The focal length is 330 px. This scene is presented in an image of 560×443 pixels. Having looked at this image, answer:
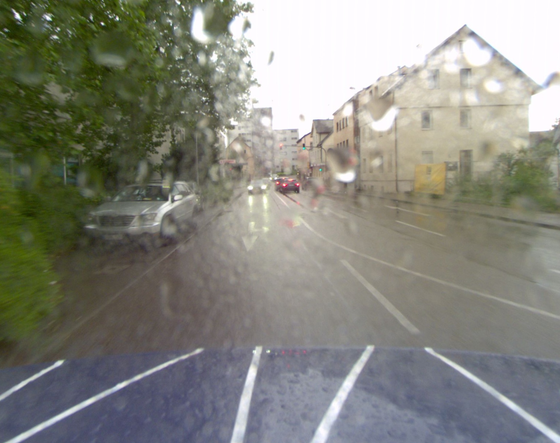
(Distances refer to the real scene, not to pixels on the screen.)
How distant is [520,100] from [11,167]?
29.1 metres

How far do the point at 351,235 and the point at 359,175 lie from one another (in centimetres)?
2379

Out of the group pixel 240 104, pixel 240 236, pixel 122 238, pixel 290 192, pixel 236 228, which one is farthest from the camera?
pixel 290 192

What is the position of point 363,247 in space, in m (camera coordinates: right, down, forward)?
(1.96, 0.58, 8.16)

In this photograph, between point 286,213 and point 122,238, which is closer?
point 122,238

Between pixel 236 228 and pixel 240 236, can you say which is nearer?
pixel 240 236

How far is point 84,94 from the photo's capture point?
585 cm

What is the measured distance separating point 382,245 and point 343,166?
2825 centimetres

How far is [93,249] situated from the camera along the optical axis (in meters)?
7.68

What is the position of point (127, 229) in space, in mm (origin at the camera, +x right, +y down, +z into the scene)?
(-3510, 185, 7440)

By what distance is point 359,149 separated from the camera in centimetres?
3356

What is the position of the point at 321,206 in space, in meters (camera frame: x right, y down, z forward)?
(2.25, -0.91, 18.75)

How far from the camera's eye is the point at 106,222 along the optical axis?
7.33 metres

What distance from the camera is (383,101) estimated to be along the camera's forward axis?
25555 millimetres

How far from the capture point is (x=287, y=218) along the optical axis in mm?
13897

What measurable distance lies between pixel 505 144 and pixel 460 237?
730 cm

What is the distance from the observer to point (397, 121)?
23434 millimetres

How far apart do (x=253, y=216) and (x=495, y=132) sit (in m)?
19.5

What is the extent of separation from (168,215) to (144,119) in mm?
11359

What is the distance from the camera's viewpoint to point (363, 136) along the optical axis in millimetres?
31588

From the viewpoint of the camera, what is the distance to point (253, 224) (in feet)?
41.5

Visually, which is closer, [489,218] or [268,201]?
[489,218]

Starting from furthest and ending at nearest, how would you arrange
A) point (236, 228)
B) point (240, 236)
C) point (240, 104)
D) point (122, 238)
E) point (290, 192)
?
point (290, 192) > point (240, 104) > point (236, 228) > point (240, 236) > point (122, 238)
